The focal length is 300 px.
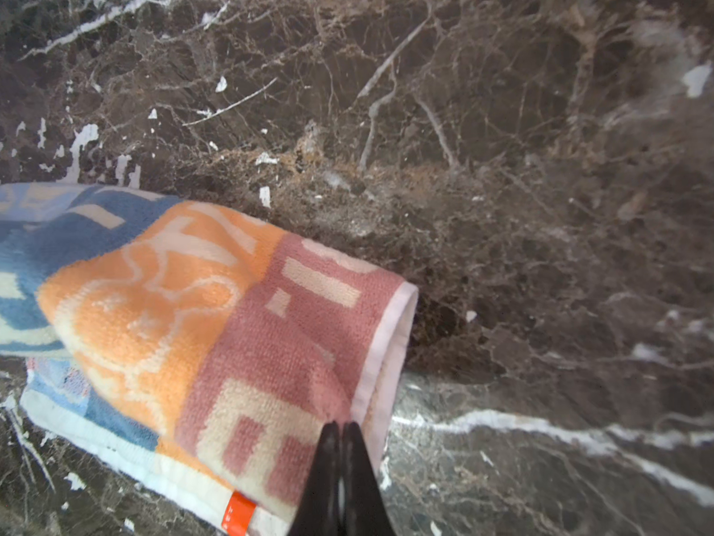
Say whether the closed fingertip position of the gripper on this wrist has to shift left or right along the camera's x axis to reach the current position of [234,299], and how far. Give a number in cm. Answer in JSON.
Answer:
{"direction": "left", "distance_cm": 4.0}

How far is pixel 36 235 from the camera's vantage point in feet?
0.38

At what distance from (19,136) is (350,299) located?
11.29 inches

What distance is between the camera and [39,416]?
0.18m

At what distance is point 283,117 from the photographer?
0.16 meters

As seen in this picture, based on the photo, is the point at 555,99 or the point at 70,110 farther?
the point at 70,110

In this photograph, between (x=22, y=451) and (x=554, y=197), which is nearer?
(x=554, y=197)

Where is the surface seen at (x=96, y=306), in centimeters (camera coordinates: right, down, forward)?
(-9.1, 1.2, 9.8)

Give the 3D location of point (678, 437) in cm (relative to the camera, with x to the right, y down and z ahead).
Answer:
(12.8, 6.3, 12.7)

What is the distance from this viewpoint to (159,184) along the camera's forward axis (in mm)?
183

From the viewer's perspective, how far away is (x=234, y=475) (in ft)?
0.30

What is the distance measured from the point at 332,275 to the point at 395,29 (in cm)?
11.7

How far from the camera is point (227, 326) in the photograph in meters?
0.11

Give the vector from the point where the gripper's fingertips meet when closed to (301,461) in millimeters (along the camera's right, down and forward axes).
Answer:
(-11, 6, -1)

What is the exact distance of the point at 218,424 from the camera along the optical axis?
0.306ft

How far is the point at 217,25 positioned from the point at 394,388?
209 mm

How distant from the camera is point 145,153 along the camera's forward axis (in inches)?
7.27

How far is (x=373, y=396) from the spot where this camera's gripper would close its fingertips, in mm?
27

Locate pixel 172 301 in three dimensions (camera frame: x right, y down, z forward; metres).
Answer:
(-0.069, 0.012, 0.107)

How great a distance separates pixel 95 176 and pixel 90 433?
15.8cm

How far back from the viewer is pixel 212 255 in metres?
0.12

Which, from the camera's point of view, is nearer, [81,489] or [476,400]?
[476,400]

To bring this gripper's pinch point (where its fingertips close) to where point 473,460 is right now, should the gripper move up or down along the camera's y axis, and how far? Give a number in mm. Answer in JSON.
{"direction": "down", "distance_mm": 34}

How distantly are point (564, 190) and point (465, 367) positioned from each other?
85mm

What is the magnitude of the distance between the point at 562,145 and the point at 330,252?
0.11 metres
